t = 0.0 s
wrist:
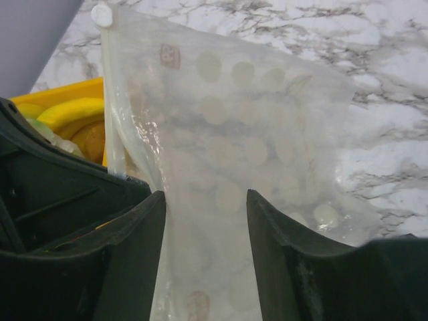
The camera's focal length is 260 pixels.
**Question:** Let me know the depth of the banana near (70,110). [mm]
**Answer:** I'd say 402 millimetres.

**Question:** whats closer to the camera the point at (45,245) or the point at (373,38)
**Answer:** The nearer one is the point at (45,245).

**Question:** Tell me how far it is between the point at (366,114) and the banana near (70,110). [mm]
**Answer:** 428 millimetres or so.

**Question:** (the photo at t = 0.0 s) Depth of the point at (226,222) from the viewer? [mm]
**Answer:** About 350 millimetres.

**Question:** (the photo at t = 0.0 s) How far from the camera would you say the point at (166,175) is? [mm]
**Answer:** Around 396 millimetres.

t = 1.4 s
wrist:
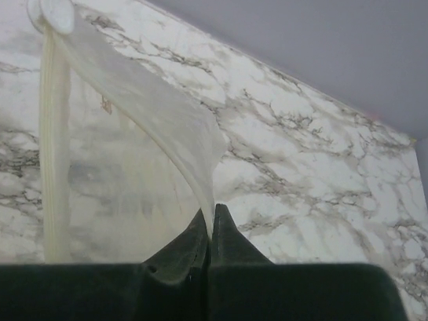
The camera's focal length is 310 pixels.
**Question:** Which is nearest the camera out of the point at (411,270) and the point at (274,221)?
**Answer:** The nearer one is the point at (274,221).

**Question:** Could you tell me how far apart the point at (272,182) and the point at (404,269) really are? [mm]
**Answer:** 300 millimetres

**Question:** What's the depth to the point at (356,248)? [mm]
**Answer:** The camera is 492 millimetres from the point at (356,248).

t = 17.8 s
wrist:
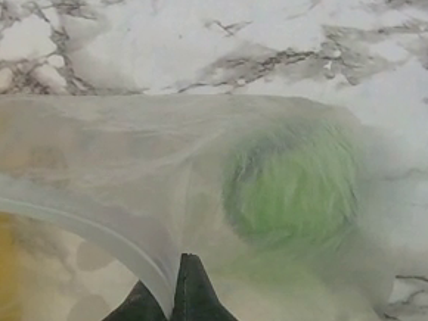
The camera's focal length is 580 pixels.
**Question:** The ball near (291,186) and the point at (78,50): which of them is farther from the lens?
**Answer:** The point at (78,50) is the more distant one.

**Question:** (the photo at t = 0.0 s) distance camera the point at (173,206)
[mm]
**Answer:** 379 millimetres from the camera.

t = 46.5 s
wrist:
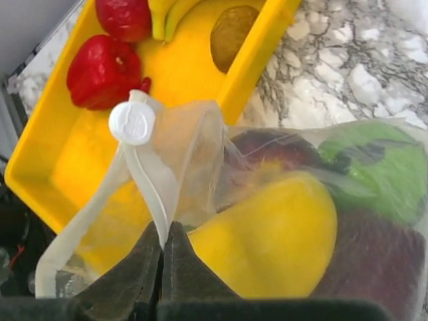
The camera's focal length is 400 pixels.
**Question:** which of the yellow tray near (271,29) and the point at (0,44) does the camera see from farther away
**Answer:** The point at (0,44).

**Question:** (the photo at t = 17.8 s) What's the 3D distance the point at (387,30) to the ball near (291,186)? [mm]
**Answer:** It comes to 128 millimetres.

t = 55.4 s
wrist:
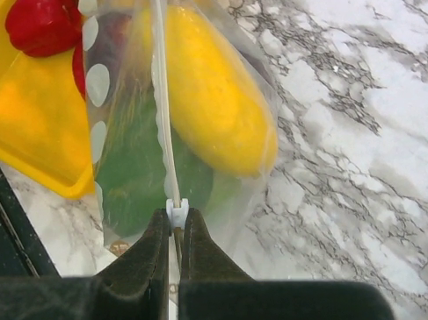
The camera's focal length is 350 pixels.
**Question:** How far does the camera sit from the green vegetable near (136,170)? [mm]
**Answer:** About 198 millimetres.

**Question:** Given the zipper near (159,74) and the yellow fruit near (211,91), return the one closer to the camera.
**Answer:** The zipper, it seems.

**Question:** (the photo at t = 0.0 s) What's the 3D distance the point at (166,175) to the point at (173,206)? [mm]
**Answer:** approx 49 millimetres

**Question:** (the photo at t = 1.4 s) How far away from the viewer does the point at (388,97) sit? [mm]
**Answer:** I'd estimate 624 millimetres.

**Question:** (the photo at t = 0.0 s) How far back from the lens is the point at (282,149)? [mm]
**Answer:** It's about 360 millimetres away.

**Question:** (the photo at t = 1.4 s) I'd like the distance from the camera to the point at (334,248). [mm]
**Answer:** About 471 millimetres from the camera.

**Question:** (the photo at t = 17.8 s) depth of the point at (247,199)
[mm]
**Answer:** Depth: 328 millimetres.

